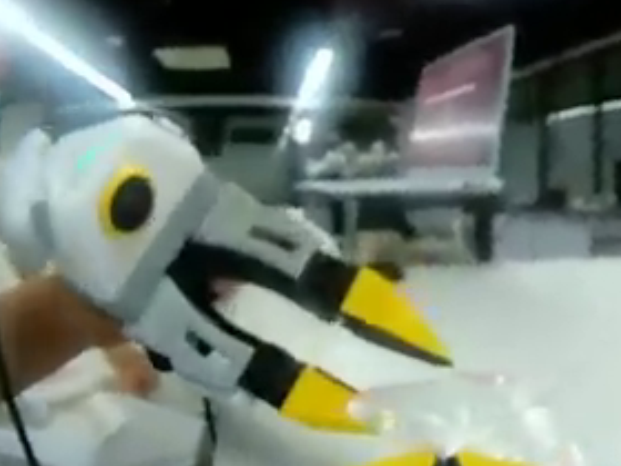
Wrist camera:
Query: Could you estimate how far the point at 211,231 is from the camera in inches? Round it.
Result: 8
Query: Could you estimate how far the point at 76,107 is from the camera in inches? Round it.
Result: 194
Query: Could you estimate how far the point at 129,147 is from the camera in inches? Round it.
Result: 7
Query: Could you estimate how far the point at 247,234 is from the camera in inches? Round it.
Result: 8
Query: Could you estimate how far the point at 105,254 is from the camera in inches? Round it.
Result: 7
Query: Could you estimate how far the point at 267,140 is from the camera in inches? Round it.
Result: 207
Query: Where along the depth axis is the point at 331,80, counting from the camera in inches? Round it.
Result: 209
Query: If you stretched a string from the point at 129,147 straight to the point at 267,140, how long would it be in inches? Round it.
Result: 204
